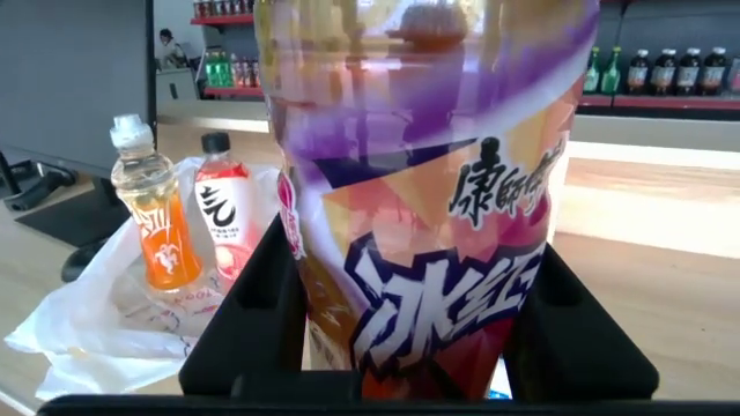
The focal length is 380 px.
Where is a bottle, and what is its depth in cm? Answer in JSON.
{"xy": [638, 64], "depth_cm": 158.0}
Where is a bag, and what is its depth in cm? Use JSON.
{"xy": [113, 336], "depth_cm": 39.7}
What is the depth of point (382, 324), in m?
0.078
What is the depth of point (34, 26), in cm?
63.9
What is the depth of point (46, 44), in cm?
63.3
